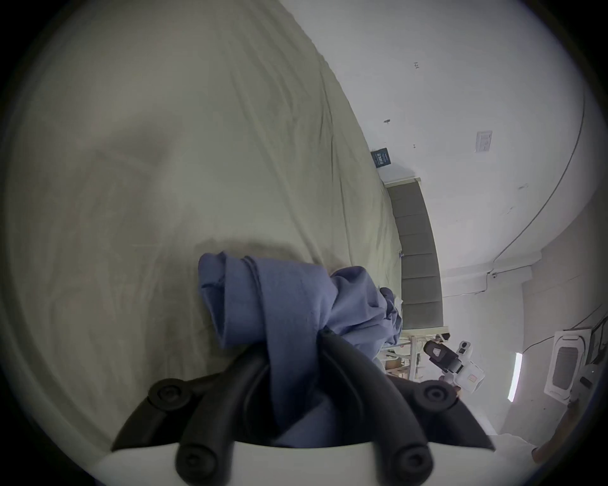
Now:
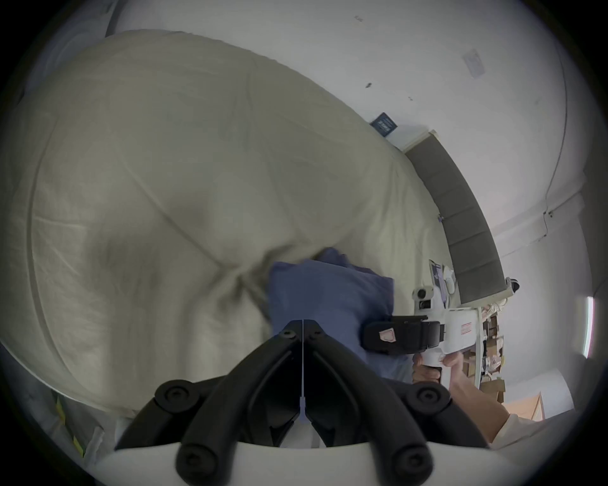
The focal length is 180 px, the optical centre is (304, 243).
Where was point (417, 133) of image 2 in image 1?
[404, 176]
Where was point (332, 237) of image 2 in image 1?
[350, 260]
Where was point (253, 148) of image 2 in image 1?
[319, 161]
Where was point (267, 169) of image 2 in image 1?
[325, 187]
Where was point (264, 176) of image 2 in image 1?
[324, 193]
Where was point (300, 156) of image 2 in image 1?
[341, 180]
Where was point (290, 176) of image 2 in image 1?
[336, 198]
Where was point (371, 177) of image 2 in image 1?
[371, 210]
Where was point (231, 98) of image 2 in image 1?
[305, 95]
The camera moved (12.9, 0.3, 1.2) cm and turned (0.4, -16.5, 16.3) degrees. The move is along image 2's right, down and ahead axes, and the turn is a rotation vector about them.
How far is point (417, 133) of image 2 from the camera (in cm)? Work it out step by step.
Match in image 1: (404, 176)
Lens distortion: too large to triangulate
Depth: about 102.6 cm
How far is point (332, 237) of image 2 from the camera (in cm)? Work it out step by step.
Match in image 1: (350, 260)
Lens distortion: small
Without the rotation = (350, 260) rotated by (-0.4, 16.5, -16.3) degrees = (414, 240)
Shift in x = 414 - 332 = 82 px
Pixels from centre = 414 - 304 = 110 px
Depth = (focal length * move right - pixels from centre * move ahead) / shift = (180 * 12.9 - 110 * 1.2) / 82 = (2322 - 132) / 82 = 2190 / 82 = 26.7 cm
